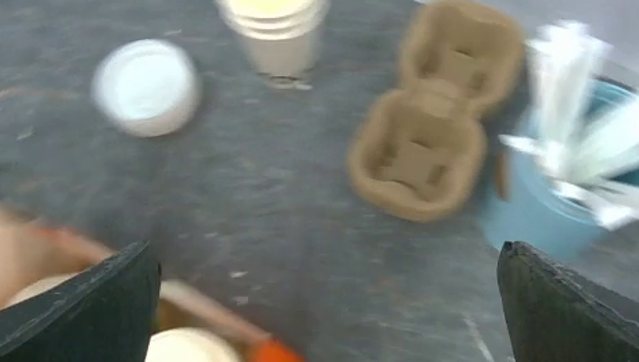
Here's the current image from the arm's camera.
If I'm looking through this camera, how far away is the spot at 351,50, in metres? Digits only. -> 0.636
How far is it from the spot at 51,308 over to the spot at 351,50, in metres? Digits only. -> 0.565
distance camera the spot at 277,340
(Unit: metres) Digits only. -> 0.532
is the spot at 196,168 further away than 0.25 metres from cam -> yes
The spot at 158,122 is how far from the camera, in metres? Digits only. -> 0.578
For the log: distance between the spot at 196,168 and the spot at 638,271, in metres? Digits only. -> 0.429
